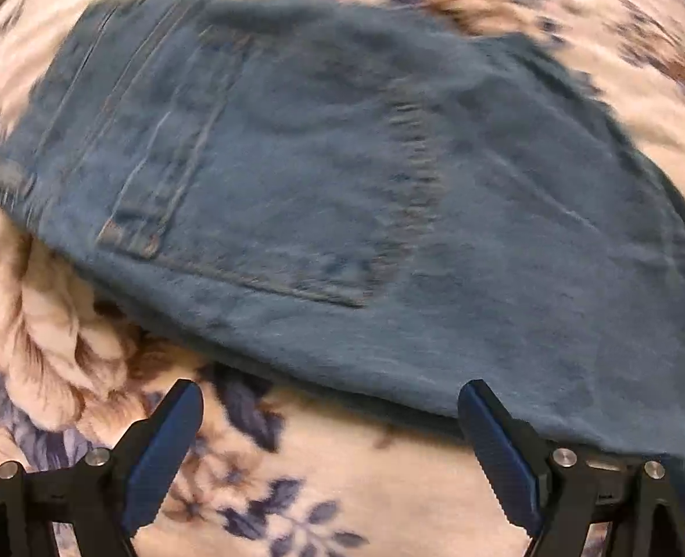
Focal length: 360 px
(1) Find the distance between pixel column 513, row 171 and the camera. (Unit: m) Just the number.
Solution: 0.171
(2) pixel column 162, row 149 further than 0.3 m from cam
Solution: No.
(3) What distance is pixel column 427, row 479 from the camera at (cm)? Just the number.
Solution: 16.2
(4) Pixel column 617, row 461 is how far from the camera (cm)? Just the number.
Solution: 15.2
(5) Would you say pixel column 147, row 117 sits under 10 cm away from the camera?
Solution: No.
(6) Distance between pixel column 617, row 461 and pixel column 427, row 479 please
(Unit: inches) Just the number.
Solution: 5.1
